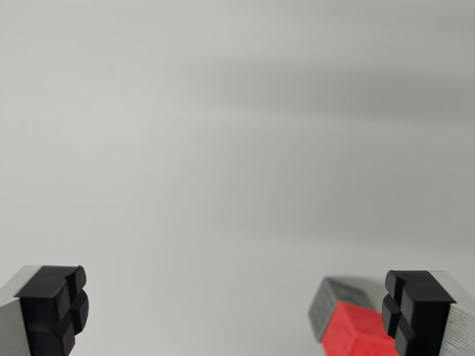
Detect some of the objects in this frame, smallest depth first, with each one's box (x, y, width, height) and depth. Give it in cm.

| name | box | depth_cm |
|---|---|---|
| red block | [322, 302, 76, 54] | 36.2 |
| gray block | [309, 277, 64, 65] | 43.2 |

